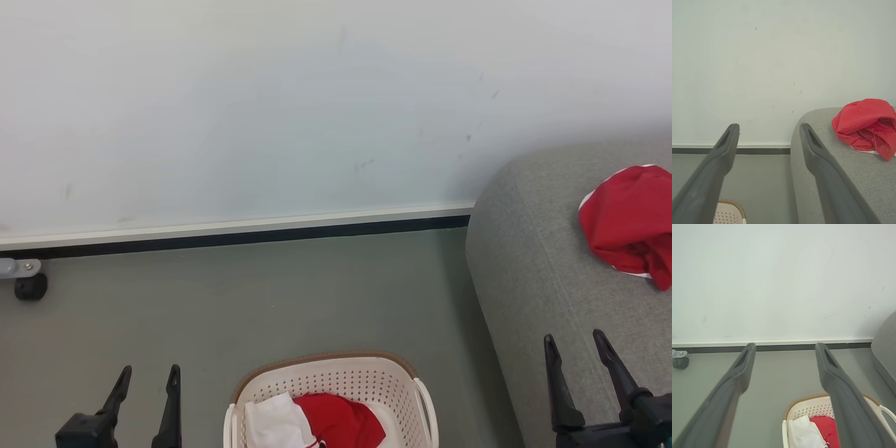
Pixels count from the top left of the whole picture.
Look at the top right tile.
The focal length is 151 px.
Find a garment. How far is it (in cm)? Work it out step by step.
Position in the image: (874, 125)
Edges: (873, 154), (889, 104)
Apparent size = sqrt((889 - 873)^2 + (154 - 104)^2) = 52 px
True size: about 10.9 cm
Depth = focal length * true size / apparent size = 151 * 10.9 / 52 = 31.7 cm
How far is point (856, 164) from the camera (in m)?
0.29
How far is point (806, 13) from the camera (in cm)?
51.8
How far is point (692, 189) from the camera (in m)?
0.07
